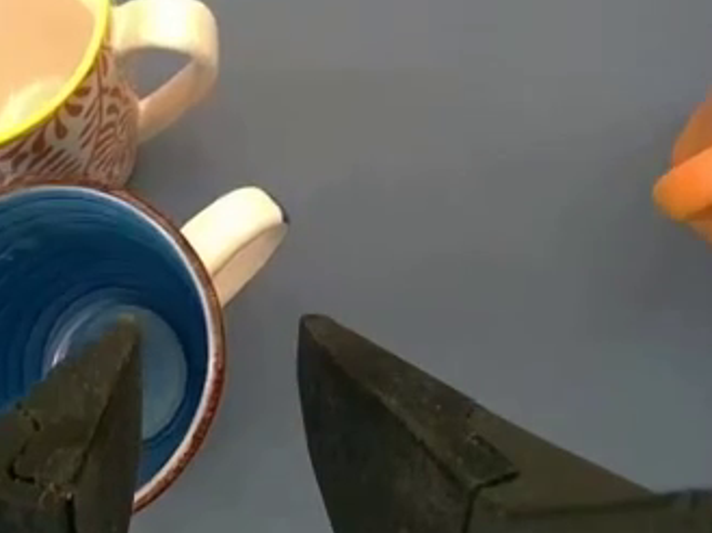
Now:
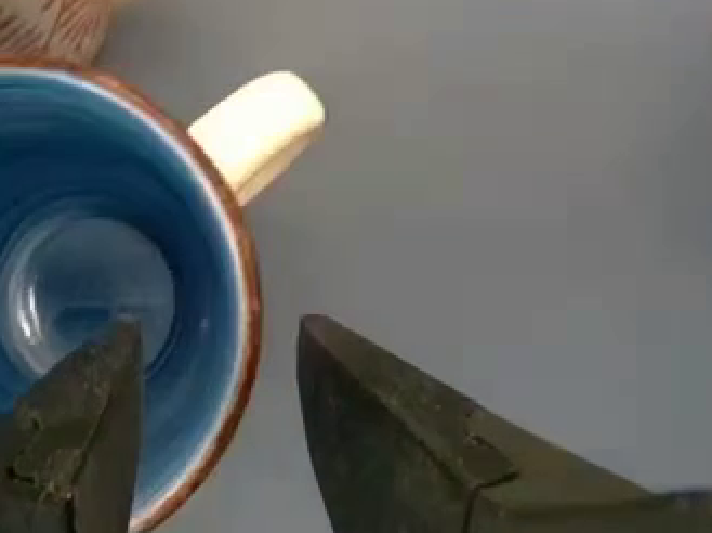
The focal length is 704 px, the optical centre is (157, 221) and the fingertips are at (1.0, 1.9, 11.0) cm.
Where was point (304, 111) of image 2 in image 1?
[264, 212]
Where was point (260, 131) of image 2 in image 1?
[229, 226]
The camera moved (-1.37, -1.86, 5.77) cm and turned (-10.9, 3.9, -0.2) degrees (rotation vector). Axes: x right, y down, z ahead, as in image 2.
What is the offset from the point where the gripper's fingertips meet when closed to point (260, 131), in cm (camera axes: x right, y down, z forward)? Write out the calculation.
Match in image 1: (229, 226)
Lens distortion: small
With the camera's turn undone = (229, 226) rotated by (10.9, -3.9, 0.2) degrees = (182, 91)
Parallax in x = 182 - 260 = -78 px
Pixels from centre = 182 - 157 = 25 px
Depth = (focal length * move right - pixels from centre * move ahead) / parallax = (704 * (-1.37) - 25 * 5.77) / (-78) = (-964.48 - 144.25) / (-78) = -1108.73 / (-78) = 14.2 cm
Right of the camera = (x - centre x) * depth / focal length = (260 - 157) * 14.2 / 704 = 2.1 cm
Down from the camera = (y - centre y) * depth / focal length = (131 - 221) * 14.2 / 704 = -1.8 cm
Offset = (right, down, depth) - fingertips = (2.1, -1.8, 14.2) - (1.0, 1.9, 11.0) = (1.1, -3.7, 3.2) cm
Would closing now pinch that exact spot? no
